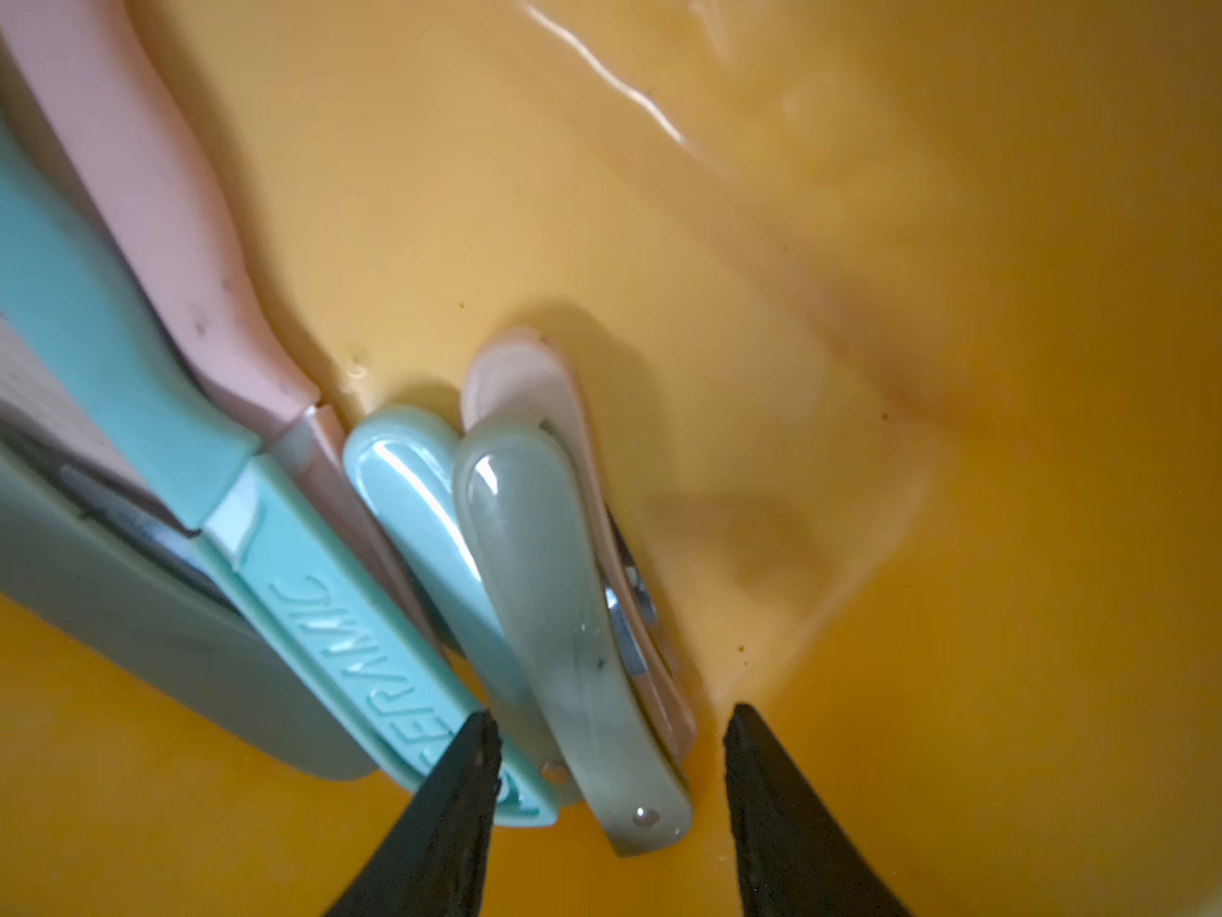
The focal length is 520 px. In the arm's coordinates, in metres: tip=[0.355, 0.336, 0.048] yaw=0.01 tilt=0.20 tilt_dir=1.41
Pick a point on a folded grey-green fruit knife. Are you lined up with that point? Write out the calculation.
Folded grey-green fruit knife: at (559, 605)
Going straight down, the gripper lands at: (605, 718)
Offset right in the picture ≈ -0.009 m
Offset up in the picture ≈ 0.024 m
Picture right, in the arm's axes = (cos(yaw), sin(yaw)) = (cos(0.01), sin(0.01)) = (1.000, 0.010)
Picture up, in the arm's axes = (-sin(yaw), cos(yaw)) = (-0.010, 1.000)
Move = offset right * picture right + offset up * picture up = -0.009 * (1.000, 0.010) + 0.024 * (-0.010, 1.000) = (-0.009, 0.024) m
Target = tip + move = (0.355, 0.336) + (-0.009, 0.024) = (0.346, 0.360) m
Length of the move = sqrt((-0.009)^2 + 0.024^2) = 0.026 m
Lined up (within 0.02 m)? 0.026 >= 0.02, so no
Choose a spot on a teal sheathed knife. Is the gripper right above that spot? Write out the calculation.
Teal sheathed knife: at (78, 261)
Going straight down, the gripper lands at: (605, 718)
Offset right in the picture ≈ -0.085 m
Offset up in the picture ≈ 0.079 m
Picture right, in the arm's axes = (cos(yaw), sin(yaw)) = (cos(0.01), sin(0.01)) = (1.000, 0.010)
Picture up, in the arm's axes = (-sin(yaw), cos(yaw)) = (-0.010, 1.000)
Move = offset right * picture right + offset up * picture up = -0.085 * (1.000, 0.010) + 0.079 * (-0.010, 1.000) = (-0.086, 0.078) m
Target = tip + move = (0.355, 0.336) + (-0.086, 0.078) = (0.269, 0.414) m
Length of the move = sqrt((-0.086)^2 + 0.078^2) = 0.116 m
Lined up (within 0.02 m)? 0.116 >= 0.02, so no
